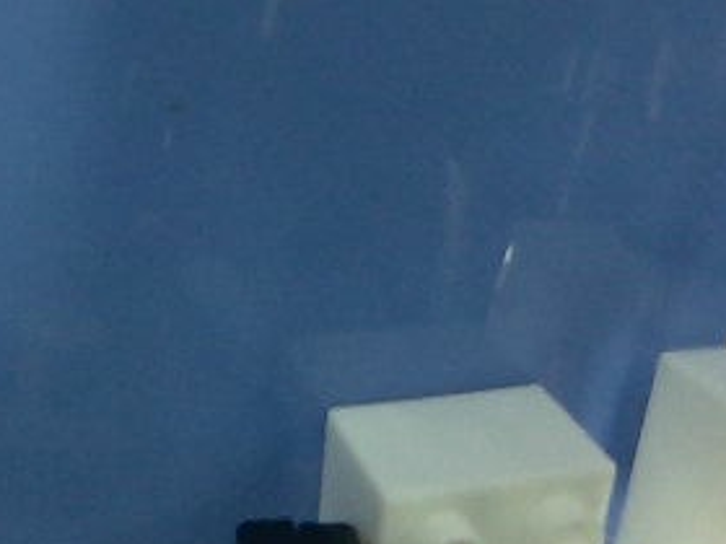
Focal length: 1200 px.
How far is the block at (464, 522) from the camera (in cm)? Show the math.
Physical size ≈ 3.7 cm
Edges: (319, 509), (603, 536)
Size in pixels = √((603 − 319)² + (536 − 509)²) = 285 px
Distance = focal length × physical size / size in pixels = 1200 × 3.7 / 285 = 15.6 cm
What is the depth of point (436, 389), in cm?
16.6
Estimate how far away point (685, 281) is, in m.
0.171
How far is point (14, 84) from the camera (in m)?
0.134
